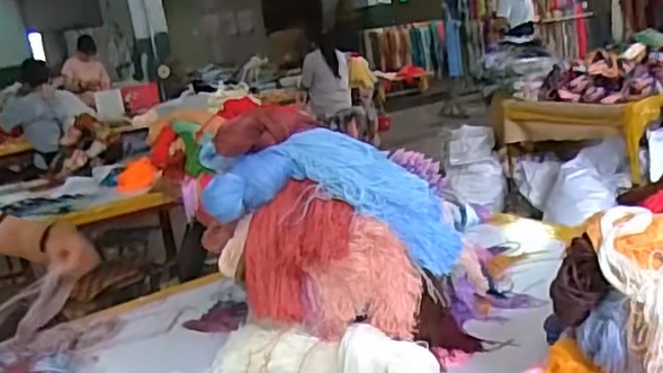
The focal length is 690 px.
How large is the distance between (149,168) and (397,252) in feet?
5.33

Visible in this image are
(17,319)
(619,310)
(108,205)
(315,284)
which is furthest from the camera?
(108,205)

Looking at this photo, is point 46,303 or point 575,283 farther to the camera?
point 46,303

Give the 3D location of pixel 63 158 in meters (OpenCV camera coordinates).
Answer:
(-1.052, -0.110, 2.697)

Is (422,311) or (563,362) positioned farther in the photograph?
(422,311)

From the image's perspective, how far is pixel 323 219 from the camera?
1.02 metres

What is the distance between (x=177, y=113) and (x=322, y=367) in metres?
2.07

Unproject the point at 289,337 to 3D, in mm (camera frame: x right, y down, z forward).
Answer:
(-61, 222, 1006)

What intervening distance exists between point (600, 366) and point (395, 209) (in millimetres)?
445

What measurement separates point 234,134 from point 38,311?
0.43 m

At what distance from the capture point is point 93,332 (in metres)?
1.20

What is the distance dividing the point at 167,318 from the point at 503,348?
0.61 metres

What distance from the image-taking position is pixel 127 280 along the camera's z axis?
235.8 cm

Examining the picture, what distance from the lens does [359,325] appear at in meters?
0.97

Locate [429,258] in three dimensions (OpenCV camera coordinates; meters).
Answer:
(0.152, 0.112, 1.065)

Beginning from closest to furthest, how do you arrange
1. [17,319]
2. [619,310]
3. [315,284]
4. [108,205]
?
[619,310] < [315,284] < [17,319] < [108,205]

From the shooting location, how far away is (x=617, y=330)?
0.70 metres

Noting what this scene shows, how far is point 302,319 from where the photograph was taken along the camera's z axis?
1031 mm

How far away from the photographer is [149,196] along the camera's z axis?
2380 millimetres

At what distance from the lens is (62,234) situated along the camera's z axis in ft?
4.09

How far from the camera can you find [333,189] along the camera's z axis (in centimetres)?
103.5

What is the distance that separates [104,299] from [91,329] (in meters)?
1.13

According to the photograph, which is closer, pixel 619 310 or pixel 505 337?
pixel 619 310
